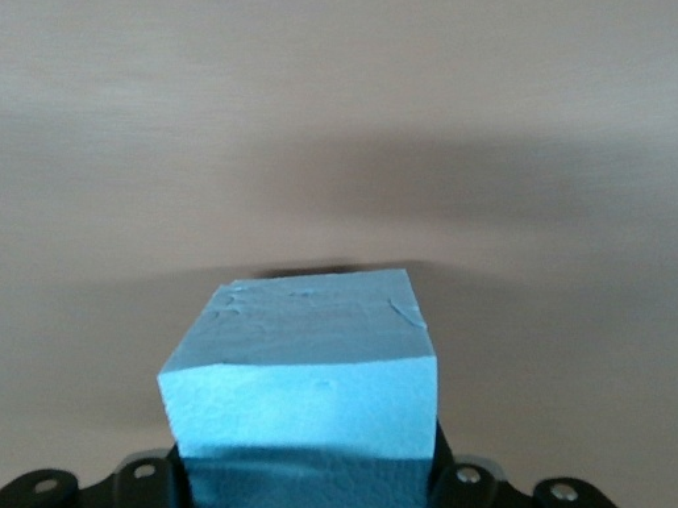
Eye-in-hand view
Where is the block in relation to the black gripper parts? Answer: The block is between the black gripper parts at the bottom of the view.
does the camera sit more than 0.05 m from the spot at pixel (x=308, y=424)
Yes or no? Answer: Yes.
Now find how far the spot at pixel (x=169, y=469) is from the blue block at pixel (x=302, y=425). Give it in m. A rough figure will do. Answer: Just about 0.03 m.
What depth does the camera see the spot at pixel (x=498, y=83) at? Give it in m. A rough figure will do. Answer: About 0.18 m from the camera.
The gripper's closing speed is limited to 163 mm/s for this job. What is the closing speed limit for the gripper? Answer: The gripper's closing speed limit is 163 mm/s.
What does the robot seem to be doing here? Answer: It seems to be gripping a blue block, perhaps to pick it up or put it down.
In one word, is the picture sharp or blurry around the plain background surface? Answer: Blurry
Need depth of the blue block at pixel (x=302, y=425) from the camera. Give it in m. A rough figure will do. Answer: 0.11 m.
